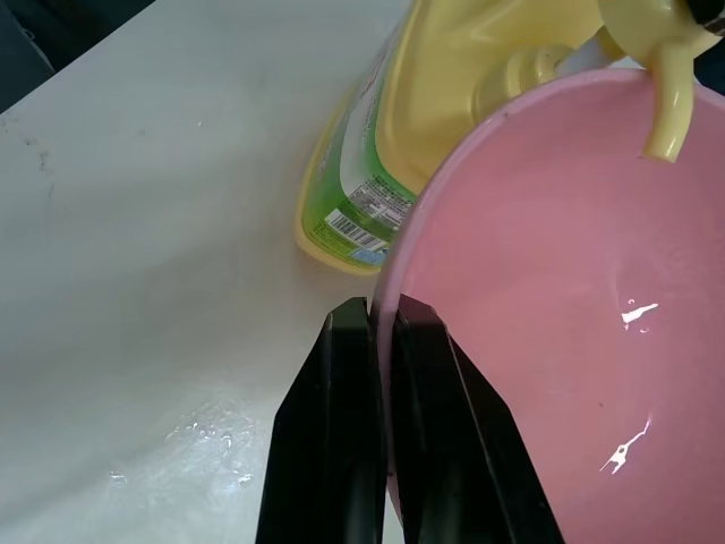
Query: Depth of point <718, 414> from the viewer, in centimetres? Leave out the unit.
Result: 14.6
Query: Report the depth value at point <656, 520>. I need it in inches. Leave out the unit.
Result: 5.4
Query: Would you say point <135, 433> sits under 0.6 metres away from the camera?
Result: yes
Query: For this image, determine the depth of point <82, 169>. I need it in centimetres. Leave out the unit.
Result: 25.7
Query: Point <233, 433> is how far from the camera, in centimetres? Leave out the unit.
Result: 26.0
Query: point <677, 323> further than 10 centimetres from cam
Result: yes
